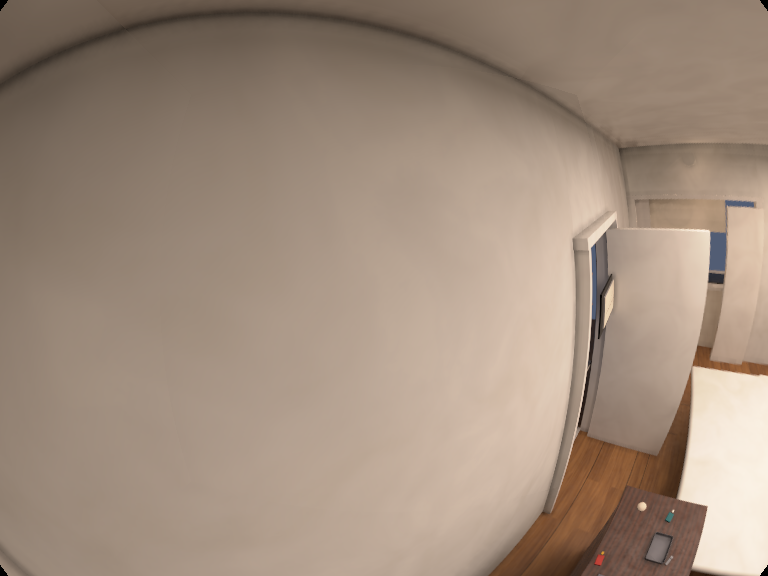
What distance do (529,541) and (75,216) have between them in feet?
8.716

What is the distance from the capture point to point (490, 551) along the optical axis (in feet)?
3.255

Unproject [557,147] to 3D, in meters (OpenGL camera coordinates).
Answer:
(0.687, 0.556, -0.889)

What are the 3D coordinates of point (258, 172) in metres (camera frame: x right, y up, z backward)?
(-0.158, 0.146, -0.316)

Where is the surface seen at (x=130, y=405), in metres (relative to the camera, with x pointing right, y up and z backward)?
(-0.312, -0.145, -0.231)

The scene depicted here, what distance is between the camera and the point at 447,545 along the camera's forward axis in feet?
2.254

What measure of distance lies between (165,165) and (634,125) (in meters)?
2.483

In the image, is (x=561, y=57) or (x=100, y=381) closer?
(x=100, y=381)

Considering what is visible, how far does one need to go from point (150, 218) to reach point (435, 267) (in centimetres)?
44.9

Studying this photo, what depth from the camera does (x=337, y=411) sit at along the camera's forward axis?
1.344ft

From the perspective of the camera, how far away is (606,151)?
169.6 cm

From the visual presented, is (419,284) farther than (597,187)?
No

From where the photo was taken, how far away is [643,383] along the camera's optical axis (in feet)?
4.932

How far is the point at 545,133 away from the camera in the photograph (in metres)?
0.817

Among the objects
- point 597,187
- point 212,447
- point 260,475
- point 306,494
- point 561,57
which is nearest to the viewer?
point 212,447

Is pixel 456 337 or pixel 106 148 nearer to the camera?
pixel 106 148

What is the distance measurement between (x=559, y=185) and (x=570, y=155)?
29.5 cm

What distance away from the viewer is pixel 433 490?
1.905ft

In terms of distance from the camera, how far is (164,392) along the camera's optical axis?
26.1cm

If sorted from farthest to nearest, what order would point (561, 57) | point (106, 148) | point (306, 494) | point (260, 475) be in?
point (561, 57), point (306, 494), point (260, 475), point (106, 148)

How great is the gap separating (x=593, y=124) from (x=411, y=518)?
225.7cm

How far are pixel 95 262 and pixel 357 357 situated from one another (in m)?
0.386

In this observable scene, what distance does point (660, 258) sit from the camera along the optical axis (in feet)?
4.096
